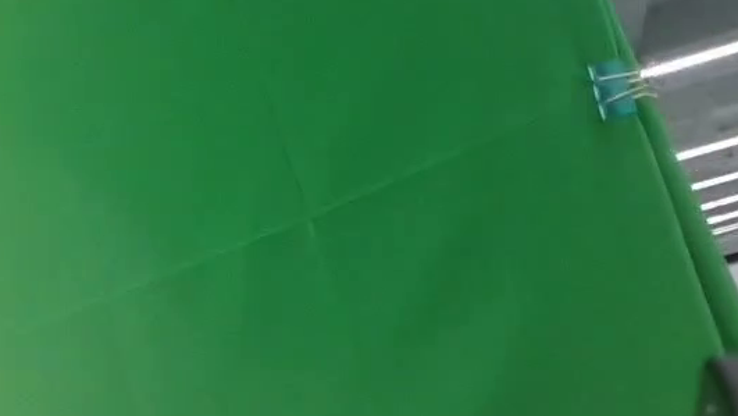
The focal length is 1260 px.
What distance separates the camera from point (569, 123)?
2.646 feet

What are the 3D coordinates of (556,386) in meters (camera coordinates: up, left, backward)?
(-0.109, -0.116, -0.784)

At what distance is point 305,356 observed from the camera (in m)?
0.82

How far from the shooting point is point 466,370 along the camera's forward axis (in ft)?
2.61

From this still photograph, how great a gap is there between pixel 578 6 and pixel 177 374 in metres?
0.36

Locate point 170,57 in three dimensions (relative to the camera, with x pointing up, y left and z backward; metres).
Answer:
(0.105, 0.138, -0.875)

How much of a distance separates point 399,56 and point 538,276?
17.2 cm

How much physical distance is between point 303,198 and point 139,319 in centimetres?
13.6

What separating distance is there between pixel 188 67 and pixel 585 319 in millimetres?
320

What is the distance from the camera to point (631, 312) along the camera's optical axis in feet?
2.56

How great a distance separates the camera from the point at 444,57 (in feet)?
2.71

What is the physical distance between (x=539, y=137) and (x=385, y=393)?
0.624 feet

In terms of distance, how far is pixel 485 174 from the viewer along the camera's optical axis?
31.94 inches

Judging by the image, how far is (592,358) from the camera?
782 mm

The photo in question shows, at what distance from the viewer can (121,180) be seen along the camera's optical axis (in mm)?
869

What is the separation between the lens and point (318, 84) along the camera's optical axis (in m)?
0.84

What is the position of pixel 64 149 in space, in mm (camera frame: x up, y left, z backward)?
(41, 212, -883)

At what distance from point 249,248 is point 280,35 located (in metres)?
0.15
